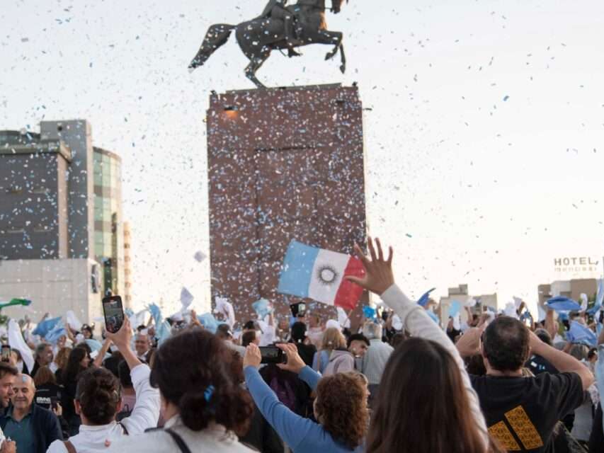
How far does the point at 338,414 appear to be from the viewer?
4.87 metres

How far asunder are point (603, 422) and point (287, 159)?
70.5 ft

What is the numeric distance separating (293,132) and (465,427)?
2292 cm

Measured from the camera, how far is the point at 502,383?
4.71 metres

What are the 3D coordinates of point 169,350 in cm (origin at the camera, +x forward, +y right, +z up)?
(327, -39, -36)

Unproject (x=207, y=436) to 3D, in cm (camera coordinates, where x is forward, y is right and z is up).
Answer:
(323, -27, -60)

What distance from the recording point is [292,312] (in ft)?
53.6

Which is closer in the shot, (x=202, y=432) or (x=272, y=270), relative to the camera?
(x=202, y=432)

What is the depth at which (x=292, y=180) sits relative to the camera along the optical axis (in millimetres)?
25906

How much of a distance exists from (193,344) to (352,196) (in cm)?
2262

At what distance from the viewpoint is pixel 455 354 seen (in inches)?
138

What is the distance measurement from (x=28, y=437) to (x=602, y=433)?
3.15 metres

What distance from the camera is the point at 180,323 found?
17705mm

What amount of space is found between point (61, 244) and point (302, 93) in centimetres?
5005

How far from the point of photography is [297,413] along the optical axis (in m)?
8.51

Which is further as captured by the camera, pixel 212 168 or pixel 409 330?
pixel 212 168

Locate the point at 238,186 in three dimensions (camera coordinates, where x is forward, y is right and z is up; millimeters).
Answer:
(25901, -1469, 922)

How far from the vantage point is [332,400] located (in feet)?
16.1

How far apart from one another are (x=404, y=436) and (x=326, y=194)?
22608 millimetres

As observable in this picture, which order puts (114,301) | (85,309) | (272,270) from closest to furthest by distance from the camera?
(114,301), (272,270), (85,309)

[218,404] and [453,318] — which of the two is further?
[453,318]

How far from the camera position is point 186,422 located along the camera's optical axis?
10.5ft

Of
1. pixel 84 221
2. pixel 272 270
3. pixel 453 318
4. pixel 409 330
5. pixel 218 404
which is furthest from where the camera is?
pixel 84 221
